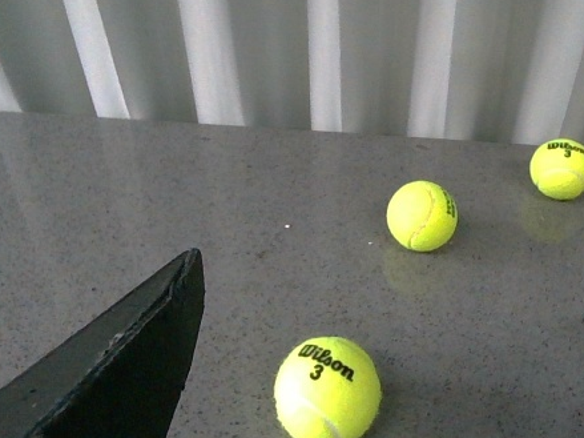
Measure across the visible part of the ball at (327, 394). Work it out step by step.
Real size ≈ 6.7 cm
Opposite edges: (274, 394), (381, 394)
Apparent size = 381 - 274 = 107 px
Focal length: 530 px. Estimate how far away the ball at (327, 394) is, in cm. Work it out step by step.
Distance from the camera = focal length * real size / apparent size = 530 * 6.7 / 107 = 33.2 cm
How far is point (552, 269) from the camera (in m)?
0.499
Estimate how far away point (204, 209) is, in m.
0.554
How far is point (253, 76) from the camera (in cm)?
68.7
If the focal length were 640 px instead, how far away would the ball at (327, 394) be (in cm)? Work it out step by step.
Distance from the camera = focal length * real size / apparent size = 640 * 6.7 / 107 = 40.1 cm
